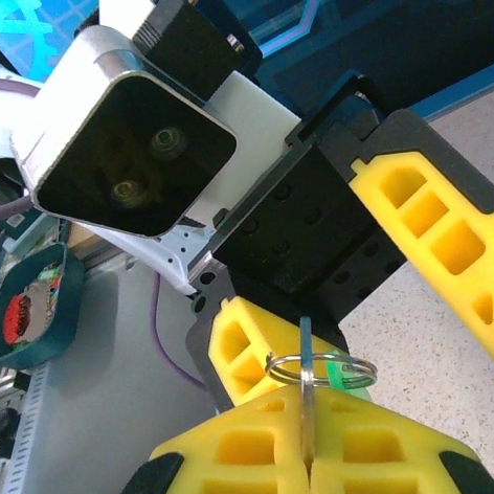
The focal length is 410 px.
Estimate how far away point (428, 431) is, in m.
0.07
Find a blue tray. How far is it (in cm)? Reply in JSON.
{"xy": [54, 340], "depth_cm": 69.8}
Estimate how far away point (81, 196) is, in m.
0.10
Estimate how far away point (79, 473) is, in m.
0.57
